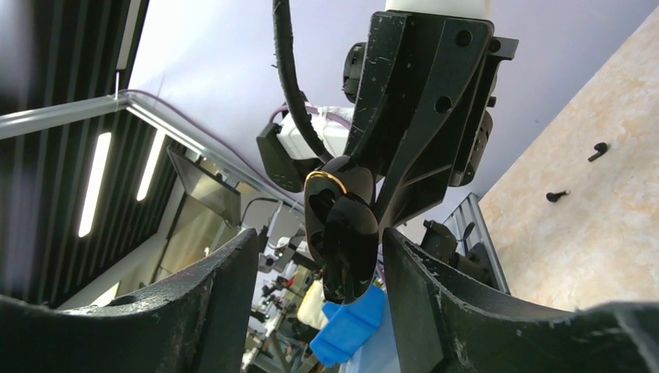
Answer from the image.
Given the spot at pixel (147, 178) and the case located at (346, 238), return the one closer to the camera.
The case located at (346, 238)

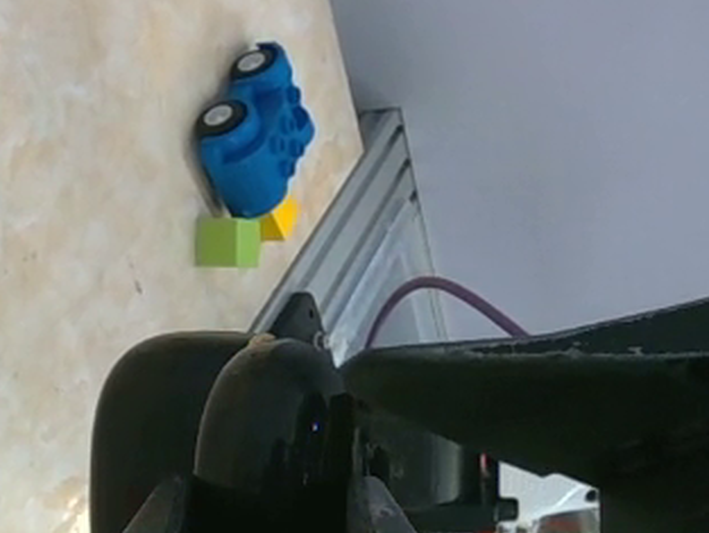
Given the spot at pixel (227, 153) and the charging case located at (268, 511), return the one closer to the camera.
The charging case located at (268, 511)

